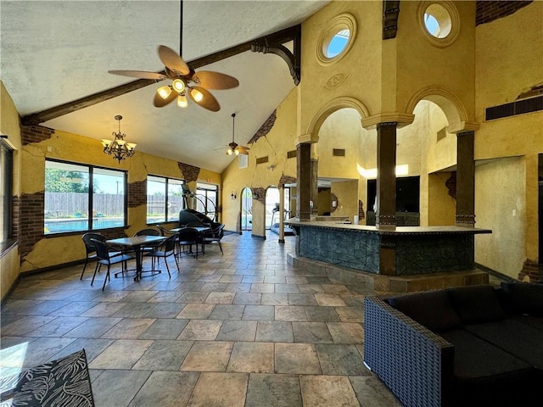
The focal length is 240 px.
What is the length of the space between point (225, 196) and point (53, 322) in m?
8.63

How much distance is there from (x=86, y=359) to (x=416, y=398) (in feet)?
8.52

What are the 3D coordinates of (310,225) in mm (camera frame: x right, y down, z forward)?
(781, 445, 4699)

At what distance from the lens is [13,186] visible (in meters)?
4.05

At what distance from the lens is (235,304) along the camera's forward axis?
10.6ft

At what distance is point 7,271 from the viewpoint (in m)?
3.42

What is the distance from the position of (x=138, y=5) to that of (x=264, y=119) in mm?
6417

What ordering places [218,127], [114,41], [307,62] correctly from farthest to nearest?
1. [218,127]
2. [307,62]
3. [114,41]

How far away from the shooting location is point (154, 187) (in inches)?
306

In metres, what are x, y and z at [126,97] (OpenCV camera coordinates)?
(-3.06, -2.26, 5.03)

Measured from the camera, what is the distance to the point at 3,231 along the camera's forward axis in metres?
3.85

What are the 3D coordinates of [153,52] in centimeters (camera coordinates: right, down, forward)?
(-180, -232, 364)

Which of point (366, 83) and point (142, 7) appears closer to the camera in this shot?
point (142, 7)

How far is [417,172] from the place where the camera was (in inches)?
293

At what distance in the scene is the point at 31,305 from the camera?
316 centimetres

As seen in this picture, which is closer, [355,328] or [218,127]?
[355,328]

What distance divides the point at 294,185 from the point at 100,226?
635 cm

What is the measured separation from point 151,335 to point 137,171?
565 centimetres

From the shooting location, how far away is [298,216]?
545 centimetres

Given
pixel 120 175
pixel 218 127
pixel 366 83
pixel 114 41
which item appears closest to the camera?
pixel 114 41

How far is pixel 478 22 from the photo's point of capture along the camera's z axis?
167 inches

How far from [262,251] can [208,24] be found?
540cm
